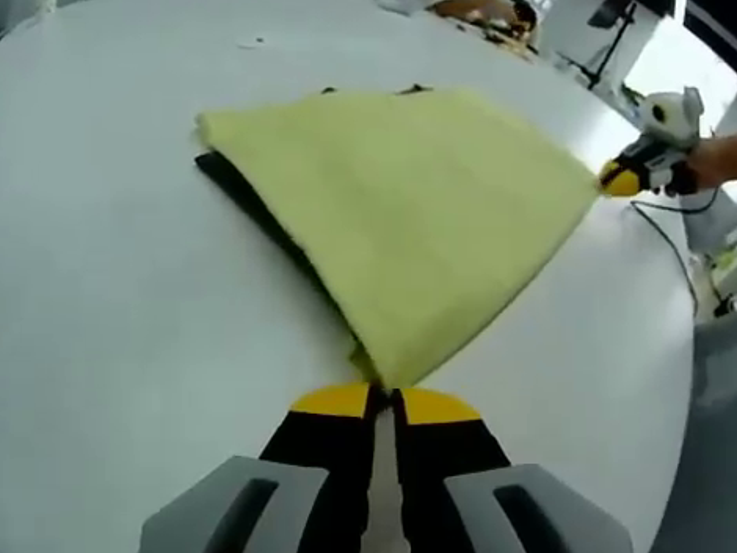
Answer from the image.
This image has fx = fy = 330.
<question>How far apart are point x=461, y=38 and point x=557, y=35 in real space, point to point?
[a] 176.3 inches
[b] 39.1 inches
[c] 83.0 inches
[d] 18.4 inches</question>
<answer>a</answer>
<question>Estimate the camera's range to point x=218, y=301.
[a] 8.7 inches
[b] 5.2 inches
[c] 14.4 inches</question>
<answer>b</answer>
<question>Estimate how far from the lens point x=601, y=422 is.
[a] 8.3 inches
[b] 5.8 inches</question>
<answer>b</answer>
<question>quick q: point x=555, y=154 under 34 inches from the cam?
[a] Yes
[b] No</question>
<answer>a</answer>
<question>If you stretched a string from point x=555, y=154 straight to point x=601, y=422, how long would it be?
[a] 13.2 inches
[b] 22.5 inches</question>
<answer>a</answer>
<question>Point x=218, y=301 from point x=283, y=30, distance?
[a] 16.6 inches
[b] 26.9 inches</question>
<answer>a</answer>
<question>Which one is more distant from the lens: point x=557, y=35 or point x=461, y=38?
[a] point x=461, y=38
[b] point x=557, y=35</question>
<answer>b</answer>
